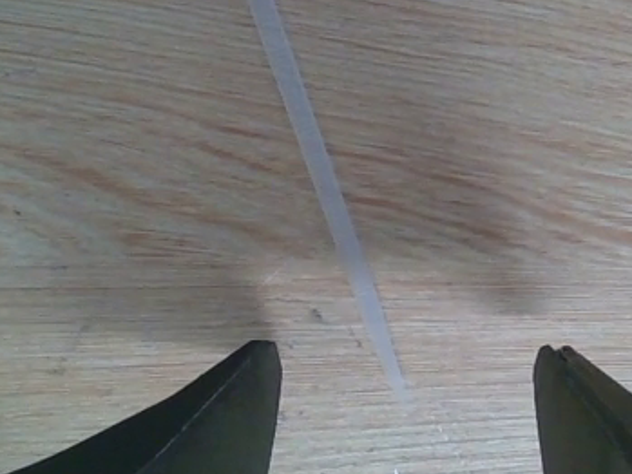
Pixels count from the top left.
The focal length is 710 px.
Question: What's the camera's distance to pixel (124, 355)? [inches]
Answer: 6.2 inches

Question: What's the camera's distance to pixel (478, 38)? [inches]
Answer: 5.5 inches

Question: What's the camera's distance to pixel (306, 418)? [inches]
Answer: 6.4 inches

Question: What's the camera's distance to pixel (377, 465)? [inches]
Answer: 6.5 inches

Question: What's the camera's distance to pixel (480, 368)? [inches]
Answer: 6.3 inches

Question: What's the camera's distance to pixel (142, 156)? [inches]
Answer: 5.7 inches

